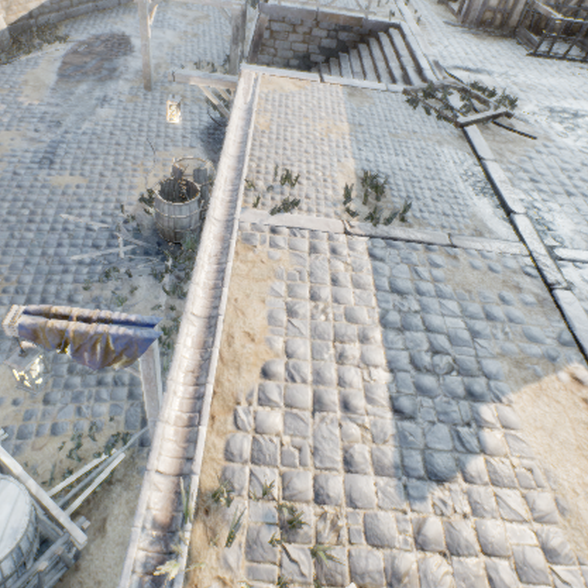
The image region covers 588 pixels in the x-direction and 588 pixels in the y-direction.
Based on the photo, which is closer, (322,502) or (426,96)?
(322,502)

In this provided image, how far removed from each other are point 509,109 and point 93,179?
9602mm

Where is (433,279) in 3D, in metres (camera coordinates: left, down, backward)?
(-1.67, -0.20, -5.51)

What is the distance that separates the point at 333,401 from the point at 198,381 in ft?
4.07

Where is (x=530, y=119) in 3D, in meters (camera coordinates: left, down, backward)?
(-4.81, -3.59, -8.97)

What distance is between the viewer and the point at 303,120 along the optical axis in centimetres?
766

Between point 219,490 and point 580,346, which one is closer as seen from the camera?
point 219,490

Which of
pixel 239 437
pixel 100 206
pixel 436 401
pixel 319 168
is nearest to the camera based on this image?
pixel 239 437

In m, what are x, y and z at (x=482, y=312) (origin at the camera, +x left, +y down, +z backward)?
(-2.14, 0.17, -5.30)

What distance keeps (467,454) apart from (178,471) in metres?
2.44

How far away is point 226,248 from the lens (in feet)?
17.2

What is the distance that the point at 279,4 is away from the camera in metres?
11.7

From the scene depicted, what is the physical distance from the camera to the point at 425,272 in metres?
5.57

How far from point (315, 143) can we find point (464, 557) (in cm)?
574

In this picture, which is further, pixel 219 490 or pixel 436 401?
pixel 436 401

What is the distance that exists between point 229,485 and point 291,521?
1.70 ft

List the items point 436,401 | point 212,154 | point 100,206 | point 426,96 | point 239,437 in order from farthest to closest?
point 212,154, point 100,206, point 426,96, point 436,401, point 239,437

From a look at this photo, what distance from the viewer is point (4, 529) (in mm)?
4565

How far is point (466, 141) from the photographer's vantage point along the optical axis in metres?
8.00

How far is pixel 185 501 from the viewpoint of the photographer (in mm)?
3388

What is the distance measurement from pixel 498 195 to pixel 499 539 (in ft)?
15.9

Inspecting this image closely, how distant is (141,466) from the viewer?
22.5 feet

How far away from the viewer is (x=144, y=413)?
7.33 meters
